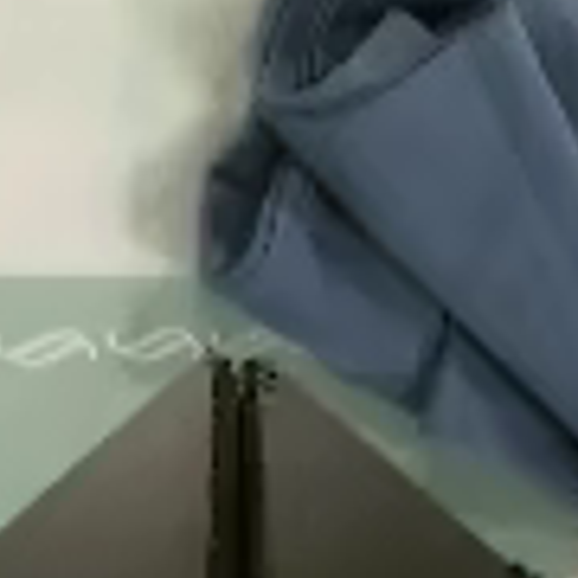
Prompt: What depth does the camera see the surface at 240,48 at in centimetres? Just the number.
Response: 42.7

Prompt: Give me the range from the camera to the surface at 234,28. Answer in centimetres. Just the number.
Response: 42.6

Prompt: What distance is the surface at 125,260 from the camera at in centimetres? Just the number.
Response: 40.3

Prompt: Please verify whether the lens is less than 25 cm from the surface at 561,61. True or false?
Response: False

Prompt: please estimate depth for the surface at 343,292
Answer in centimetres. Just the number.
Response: 43.1

